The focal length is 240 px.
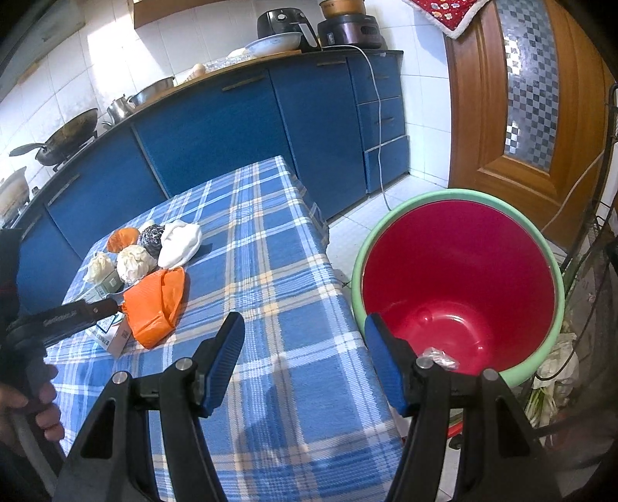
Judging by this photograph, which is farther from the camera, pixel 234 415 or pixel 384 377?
pixel 234 415

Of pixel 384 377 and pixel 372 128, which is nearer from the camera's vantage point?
pixel 384 377

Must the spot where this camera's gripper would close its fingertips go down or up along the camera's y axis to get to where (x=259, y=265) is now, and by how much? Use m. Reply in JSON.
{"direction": "up", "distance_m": 0.027}

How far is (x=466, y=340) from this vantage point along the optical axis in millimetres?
344

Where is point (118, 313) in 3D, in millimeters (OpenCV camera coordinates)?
(-218, 67, 207)

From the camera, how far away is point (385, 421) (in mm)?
109

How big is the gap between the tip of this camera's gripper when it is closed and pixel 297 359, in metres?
0.04

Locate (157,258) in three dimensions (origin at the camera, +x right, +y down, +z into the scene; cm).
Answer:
(-20.6, 0.4, 28.2)

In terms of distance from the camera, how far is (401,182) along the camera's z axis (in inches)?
51.09

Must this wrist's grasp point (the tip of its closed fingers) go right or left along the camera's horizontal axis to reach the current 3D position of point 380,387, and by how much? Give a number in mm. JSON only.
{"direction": "right", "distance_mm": 45}

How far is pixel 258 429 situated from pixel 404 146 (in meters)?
1.45

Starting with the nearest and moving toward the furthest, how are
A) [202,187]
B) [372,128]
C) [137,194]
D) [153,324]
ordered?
1. [153,324]
2. [202,187]
3. [137,194]
4. [372,128]

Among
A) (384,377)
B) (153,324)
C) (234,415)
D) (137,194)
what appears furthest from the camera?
(137,194)

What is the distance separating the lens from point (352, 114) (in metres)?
0.90

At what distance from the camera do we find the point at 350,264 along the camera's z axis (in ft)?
3.14

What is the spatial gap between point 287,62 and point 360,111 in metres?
0.43

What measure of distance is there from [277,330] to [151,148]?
0.67 m

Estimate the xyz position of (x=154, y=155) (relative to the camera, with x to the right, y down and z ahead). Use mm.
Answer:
(-447, -295, 550)

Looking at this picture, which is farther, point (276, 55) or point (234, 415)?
point (276, 55)

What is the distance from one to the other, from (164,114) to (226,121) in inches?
8.05

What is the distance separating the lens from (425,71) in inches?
31.92

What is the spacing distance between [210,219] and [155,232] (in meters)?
0.09

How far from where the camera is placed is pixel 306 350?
0.16 meters

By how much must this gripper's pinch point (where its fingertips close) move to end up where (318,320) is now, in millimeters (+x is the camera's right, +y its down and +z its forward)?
(8, 12, 44)

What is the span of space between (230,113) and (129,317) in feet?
2.23

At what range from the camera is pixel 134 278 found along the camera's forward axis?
0.793ft

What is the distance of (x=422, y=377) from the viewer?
6.6 centimetres
